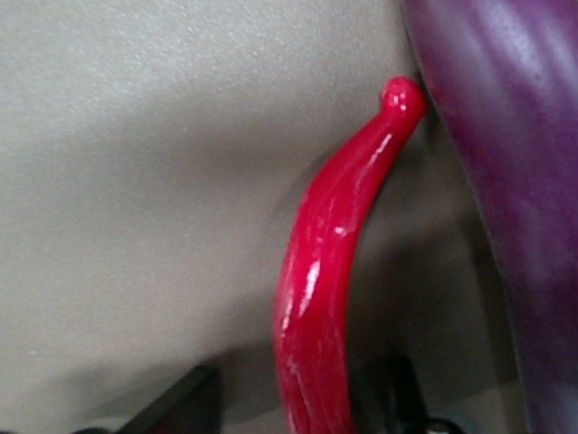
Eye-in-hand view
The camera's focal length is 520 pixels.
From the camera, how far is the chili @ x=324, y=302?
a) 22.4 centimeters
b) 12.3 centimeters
b)

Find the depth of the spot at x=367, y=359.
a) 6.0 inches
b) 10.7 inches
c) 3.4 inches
a)

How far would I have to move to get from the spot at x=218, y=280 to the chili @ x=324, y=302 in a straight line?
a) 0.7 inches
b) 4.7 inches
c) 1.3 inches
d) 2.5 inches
c)

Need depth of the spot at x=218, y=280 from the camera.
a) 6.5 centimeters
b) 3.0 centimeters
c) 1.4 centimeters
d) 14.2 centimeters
d)

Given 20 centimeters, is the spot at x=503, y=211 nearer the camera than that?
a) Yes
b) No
a)

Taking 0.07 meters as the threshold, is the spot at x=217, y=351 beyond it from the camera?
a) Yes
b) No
a)

